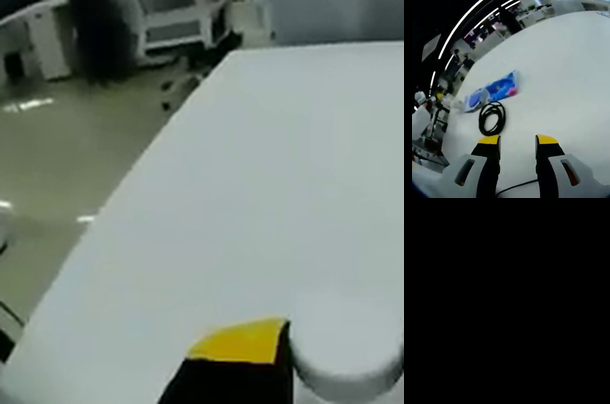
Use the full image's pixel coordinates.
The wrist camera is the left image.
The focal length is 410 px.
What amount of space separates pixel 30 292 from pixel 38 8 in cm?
292.4

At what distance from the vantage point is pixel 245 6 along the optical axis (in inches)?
169.75

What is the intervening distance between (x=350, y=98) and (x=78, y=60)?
363.3cm

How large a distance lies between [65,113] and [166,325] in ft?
10.41

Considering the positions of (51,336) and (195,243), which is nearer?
(51,336)

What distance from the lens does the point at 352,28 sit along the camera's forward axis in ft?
2.74

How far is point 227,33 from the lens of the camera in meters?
2.61

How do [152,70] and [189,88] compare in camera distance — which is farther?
[152,70]

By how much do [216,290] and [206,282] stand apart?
0.01 m

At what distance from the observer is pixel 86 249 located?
46.3 cm

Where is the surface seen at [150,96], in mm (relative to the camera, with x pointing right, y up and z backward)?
(-406, 753, -2974)

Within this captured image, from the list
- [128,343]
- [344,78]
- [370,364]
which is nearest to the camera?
[370,364]

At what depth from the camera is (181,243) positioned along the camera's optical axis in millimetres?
429

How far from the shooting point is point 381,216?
37.6 cm

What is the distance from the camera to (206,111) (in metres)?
0.66

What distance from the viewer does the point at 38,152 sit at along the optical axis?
2.79 metres

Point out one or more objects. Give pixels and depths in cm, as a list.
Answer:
- white lid (350, 350): 9.0 cm

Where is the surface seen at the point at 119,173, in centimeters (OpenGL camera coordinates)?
(-46.2, 14.0, -224.3)
